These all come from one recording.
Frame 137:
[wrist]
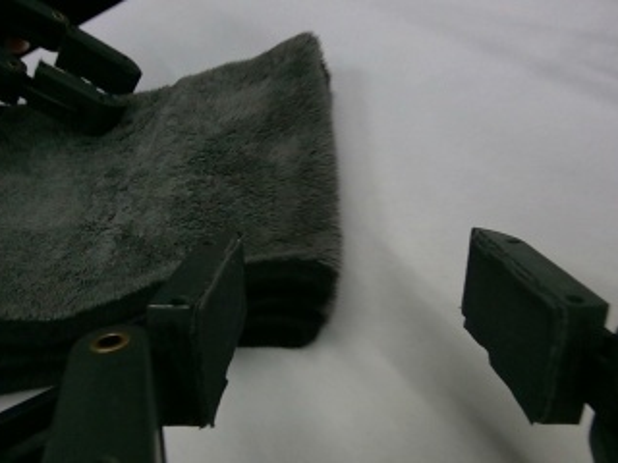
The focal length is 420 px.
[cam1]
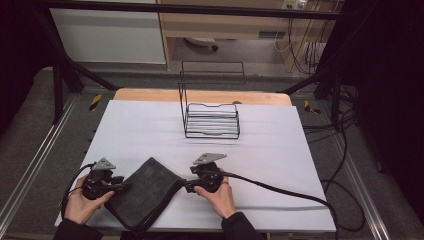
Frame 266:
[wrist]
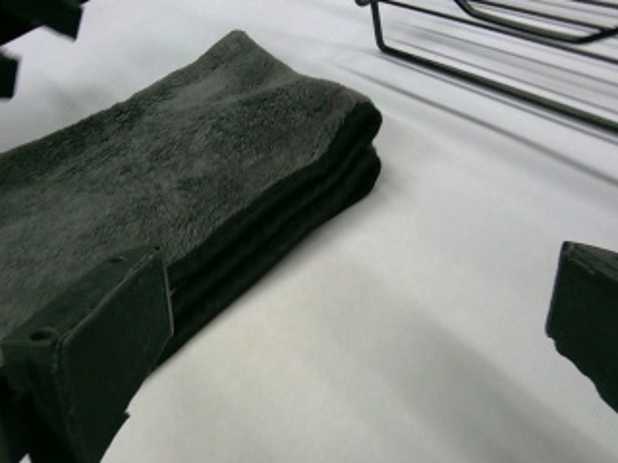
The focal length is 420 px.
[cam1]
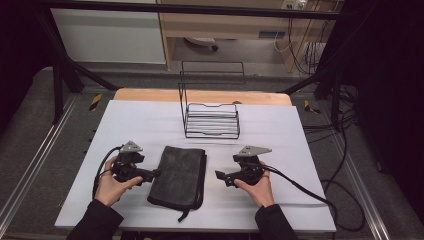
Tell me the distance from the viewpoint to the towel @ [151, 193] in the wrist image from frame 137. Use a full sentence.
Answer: Seen from the camera, the towel @ [151, 193] in the wrist image from frame 137 lies at a depth of 17.3 cm.
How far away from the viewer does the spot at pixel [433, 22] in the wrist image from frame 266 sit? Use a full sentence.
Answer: The distance between the camera and the spot at pixel [433, 22] in the wrist image from frame 266 comes out to 26.7 cm.
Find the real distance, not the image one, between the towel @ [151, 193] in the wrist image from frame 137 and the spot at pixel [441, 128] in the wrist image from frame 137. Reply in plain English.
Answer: Straight-line distance, the towel @ [151, 193] in the wrist image from frame 137 to the spot at pixel [441, 128] in the wrist image from frame 137: 12.7 cm.
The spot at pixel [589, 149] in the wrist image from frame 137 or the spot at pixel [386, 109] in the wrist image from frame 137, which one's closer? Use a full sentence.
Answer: Looking at the spot at pixel [386, 109] in the wrist image from frame 137 and the spot at pixel [589, 149] in the wrist image from frame 137, what sits nearer the lens is the spot at pixel [589, 149] in the wrist image from frame 137.
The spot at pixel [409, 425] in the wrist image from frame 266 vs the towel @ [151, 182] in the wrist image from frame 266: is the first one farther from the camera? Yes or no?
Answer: No
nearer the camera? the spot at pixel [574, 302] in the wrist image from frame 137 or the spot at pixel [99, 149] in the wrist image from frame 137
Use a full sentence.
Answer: Comparing the spot at pixel [574, 302] in the wrist image from frame 137 with the spot at pixel [99, 149] in the wrist image from frame 137, the nearer to the camera is the spot at pixel [574, 302] in the wrist image from frame 137.
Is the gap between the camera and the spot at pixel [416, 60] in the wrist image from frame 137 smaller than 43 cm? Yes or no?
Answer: Yes
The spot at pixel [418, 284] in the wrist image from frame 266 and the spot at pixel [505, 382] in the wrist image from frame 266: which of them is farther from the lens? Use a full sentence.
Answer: As for the spot at pixel [418, 284] in the wrist image from frame 266 and the spot at pixel [505, 382] in the wrist image from frame 266, the farther away is the spot at pixel [418, 284] in the wrist image from frame 266.
